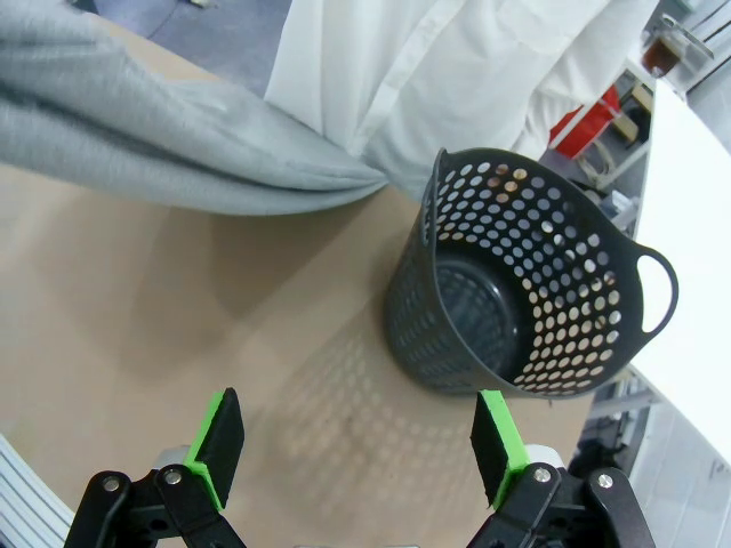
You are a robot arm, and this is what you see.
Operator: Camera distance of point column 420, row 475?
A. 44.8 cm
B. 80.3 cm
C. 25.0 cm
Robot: A
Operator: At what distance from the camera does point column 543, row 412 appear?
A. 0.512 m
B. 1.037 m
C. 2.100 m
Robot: A
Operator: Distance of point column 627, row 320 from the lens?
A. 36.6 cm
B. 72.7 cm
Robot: A
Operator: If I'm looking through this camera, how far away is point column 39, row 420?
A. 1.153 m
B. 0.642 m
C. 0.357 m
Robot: C
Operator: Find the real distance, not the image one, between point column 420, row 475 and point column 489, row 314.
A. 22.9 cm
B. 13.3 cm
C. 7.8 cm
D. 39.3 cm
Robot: A
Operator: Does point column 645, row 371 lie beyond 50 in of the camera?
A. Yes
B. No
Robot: B
